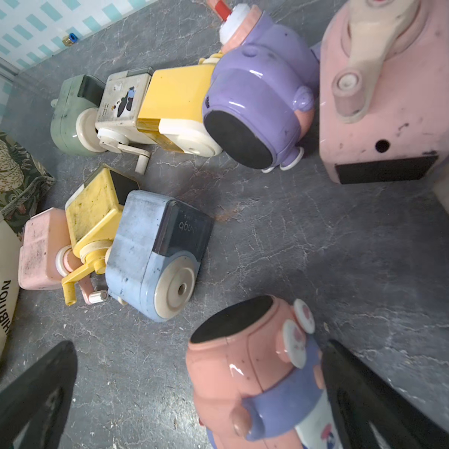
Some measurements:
Operator question: is the pale green sharpener at <82, 89> to the gripper's left in this view? Yes or no?
Answer: yes
Operator question: is the yellow sharpener at <95, 204> to the gripper's left in this view? Yes or no?
Answer: yes
After a 40 cm push forward along its pointing axis, is the end effector still shy of the pale green sharpener at <82, 89>? Yes or no?
Answer: no
What distance along the pointing axis separates the jaws from the yellow sharpener at <95, 204>?
Answer: about 17.1 cm
